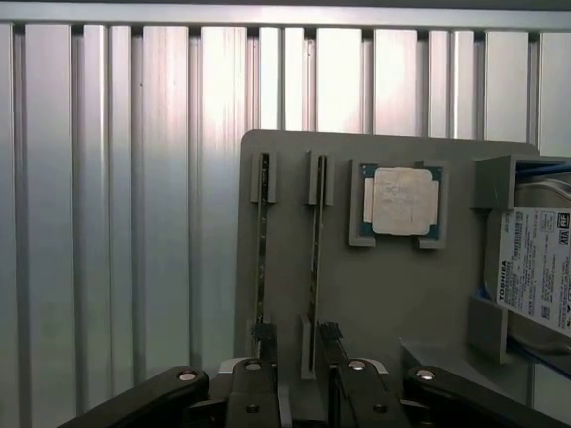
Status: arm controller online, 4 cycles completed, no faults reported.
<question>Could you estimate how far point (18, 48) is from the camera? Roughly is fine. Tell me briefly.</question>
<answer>Depth: 264 mm.</answer>
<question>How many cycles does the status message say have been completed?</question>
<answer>The status message says 4 cycles have been completed.</answer>
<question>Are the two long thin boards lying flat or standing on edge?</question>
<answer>Standing on edge</answer>
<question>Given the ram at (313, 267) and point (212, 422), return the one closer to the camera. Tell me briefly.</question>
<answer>Going with point (212, 422).</answer>
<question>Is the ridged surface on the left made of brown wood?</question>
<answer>No, it looks like silvery metal.</answer>
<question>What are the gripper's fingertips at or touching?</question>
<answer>The ends of thin upright boards</answer>
